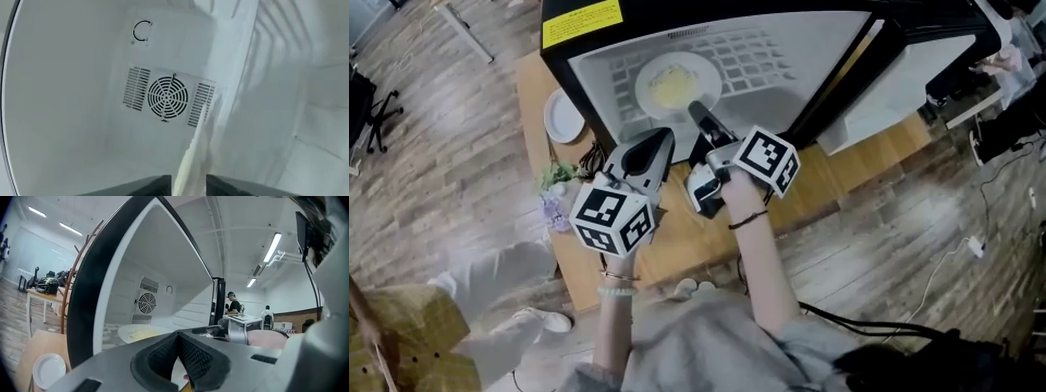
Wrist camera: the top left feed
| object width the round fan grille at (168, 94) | 0.08 m. |
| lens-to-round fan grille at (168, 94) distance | 0.27 m. |
